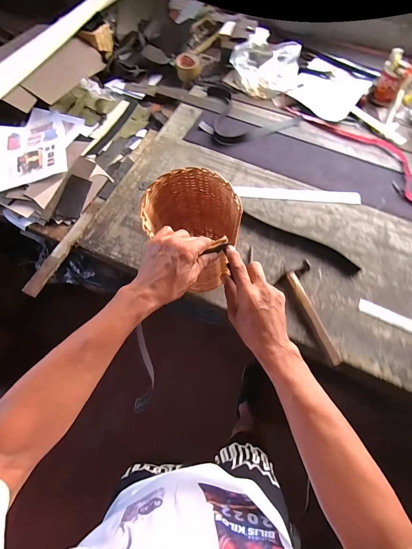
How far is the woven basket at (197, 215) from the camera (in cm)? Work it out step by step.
Edges: (192, 167), (193, 292)
Actual span ≈ 23.5 cm
Apparent span = √((193 - 192)² + (292 - 167)²) = 125 px
Focal length ≈ 270 px
Depth = focal length · actual span / apparent span = 270 · 23.5 / 125 = 50.8 cm
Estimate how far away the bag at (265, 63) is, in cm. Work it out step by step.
Edges: (229, 62), (298, 62)
Actual span ≈ 24.0 cm
Apparent span = 298 - 229 = 69 px
Depth = focal length · actual span / apparent span = 270 · 24.0 / 69 = 93.9 cm
